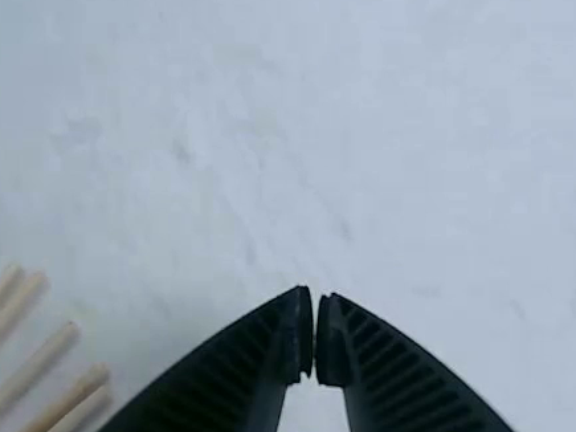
(1) please estimate depth for the spot at pixel 461,244
Solution: Its depth is about 20.8 cm.
(2) Depth of the spot at pixel 54,44 from the viewer?
Solution: 26.3 cm.
(3) From where this photo was taken, how far away is the spot at pixel 309,422?
Solution: Roughly 20.6 cm.
(4) How far away from the viewer does the spot at pixel 190,85 sit?
Solution: Roughly 24.6 cm from the viewpoint.
(5) how far is it the spot at pixel 396,249 to the spot at pixel 309,422
Solution: I'd say 6.8 cm.
(6) The spot at pixel 54,44 to the spot at pixel 461,244, how far?
Solution: Around 18.6 cm, point to point.
(7) Can you tell how far the spot at pixel 540,0 is from the camera?
Solution: Looks like 22.4 cm.
